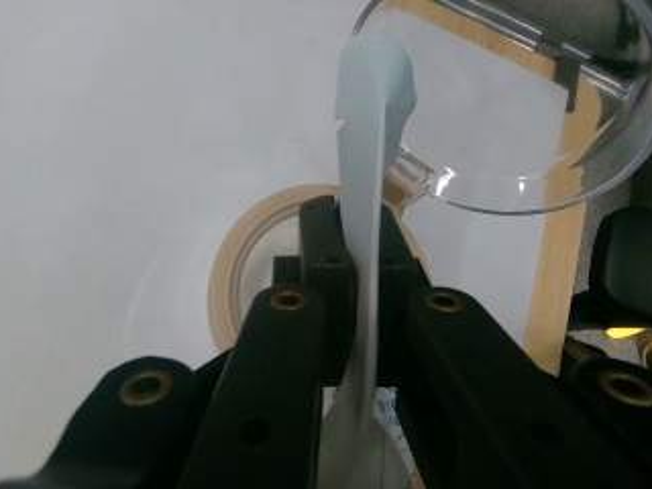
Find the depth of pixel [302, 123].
Roughly 27.1 centimeters
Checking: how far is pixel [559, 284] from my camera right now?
Roughly 30.4 centimeters
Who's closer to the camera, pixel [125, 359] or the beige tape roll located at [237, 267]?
The beige tape roll located at [237, 267]
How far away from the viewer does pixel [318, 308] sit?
Roughly 7.7 centimeters
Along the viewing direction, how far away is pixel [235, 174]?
Roughly 25.3 centimeters
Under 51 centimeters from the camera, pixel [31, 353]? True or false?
True
